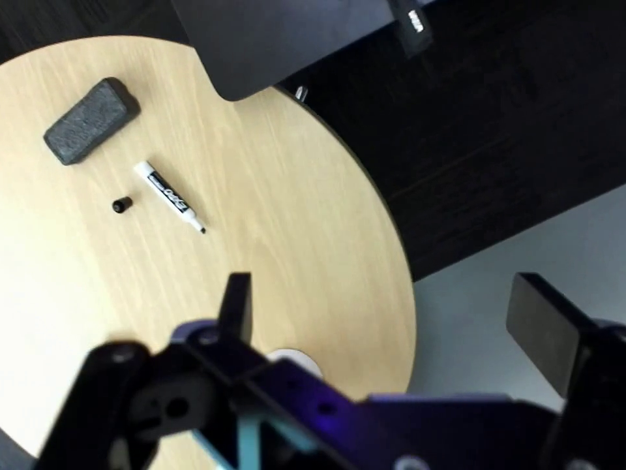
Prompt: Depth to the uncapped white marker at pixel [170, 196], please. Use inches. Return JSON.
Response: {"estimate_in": 23.8}

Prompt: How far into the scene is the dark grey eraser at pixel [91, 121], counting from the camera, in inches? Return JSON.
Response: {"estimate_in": 22.6}

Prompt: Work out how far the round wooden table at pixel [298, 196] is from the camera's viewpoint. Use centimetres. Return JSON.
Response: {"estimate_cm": 59.2}

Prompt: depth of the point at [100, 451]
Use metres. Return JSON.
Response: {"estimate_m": 0.079}

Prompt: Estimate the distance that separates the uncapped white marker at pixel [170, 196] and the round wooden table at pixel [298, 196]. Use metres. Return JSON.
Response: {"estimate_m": 0.165}

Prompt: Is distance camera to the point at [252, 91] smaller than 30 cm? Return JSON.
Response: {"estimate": false}

